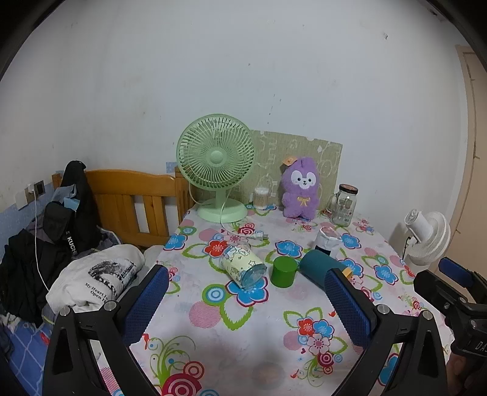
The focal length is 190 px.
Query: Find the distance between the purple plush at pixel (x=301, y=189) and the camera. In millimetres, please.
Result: 614 mm
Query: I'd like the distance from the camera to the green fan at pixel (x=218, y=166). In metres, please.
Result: 0.471 m
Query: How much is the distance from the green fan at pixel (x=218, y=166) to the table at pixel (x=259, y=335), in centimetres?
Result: 39.5 cm
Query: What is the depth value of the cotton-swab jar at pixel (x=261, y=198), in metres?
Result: 0.686 m
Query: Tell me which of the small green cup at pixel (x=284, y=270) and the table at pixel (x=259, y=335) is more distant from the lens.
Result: the small green cup
